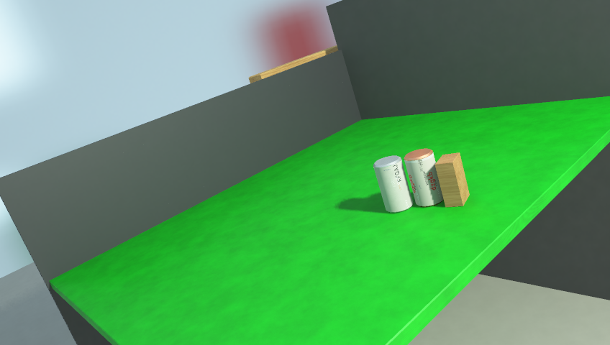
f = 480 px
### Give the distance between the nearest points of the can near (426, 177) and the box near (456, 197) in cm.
1.4 cm

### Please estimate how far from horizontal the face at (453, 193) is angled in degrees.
90 deg

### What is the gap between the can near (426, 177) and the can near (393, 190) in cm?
0.6 cm

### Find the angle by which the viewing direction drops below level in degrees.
15 deg

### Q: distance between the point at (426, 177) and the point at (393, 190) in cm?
8.0 cm

